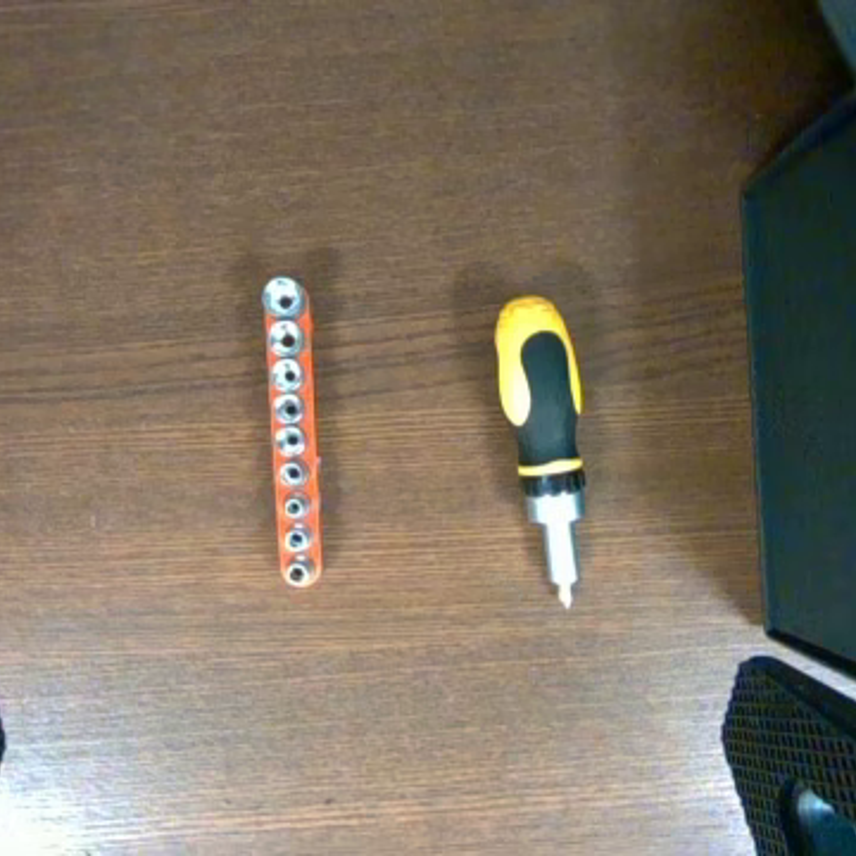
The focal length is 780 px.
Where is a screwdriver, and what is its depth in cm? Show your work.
Location: (538, 357)
Endpoints: (532, 299), (557, 590)
Size in pixels = sqrt((557 - 532)**2 + (590 - 299)**2) = 292 px
Actual size ~ 11.3 cm
Depth = focal length * actual size / size in pixels = 780 * 11.3 / 292 = 30.2 cm
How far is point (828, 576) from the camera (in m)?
0.261
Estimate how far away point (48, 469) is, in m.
0.321
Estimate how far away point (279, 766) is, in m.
0.311
